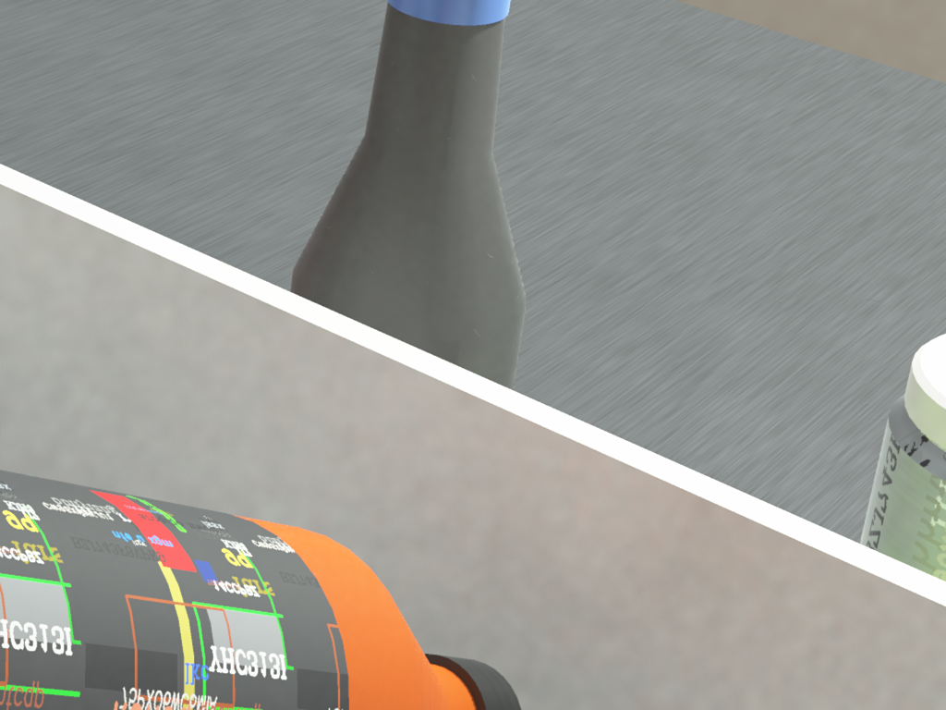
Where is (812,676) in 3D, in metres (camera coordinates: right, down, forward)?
(0.067, 0.064, 0.533)

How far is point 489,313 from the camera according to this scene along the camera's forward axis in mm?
663

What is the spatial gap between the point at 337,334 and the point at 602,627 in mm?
85

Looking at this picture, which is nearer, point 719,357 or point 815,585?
point 815,585

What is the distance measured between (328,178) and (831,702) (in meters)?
0.59

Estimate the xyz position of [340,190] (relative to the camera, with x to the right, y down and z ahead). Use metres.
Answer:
(-0.033, -0.041, 0.666)

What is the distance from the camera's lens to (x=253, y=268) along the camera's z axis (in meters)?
1.01

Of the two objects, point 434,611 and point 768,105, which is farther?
point 768,105

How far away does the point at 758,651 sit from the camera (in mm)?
539

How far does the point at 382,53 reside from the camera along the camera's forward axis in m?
0.65

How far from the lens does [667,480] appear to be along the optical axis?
1.772 ft

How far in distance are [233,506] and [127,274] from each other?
58 millimetres

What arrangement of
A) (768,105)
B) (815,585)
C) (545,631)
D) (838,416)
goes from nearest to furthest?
(815,585) < (545,631) < (838,416) < (768,105)

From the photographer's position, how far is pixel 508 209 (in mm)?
1091

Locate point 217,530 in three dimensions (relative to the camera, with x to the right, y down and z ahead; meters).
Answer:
(-0.042, 0.029, 0.442)

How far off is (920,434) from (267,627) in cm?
36.1

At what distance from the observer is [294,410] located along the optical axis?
0.59m

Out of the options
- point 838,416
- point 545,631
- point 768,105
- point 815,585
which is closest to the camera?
point 815,585

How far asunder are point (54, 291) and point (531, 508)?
136 mm

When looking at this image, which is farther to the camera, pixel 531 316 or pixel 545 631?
pixel 531 316

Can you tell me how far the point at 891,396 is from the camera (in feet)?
3.22

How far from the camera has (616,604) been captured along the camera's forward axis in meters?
0.56
